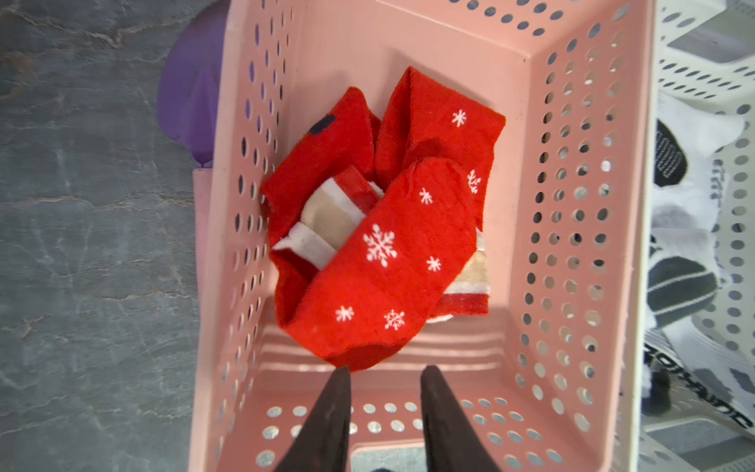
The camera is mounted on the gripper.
(1) how big is the red snowflake sock located at [368, 302] lengthwise
Solution: 14.1cm.
(2) Estimate the camera's range to the red snowflake sock located at [368, 302].
Solution: 15.7cm.
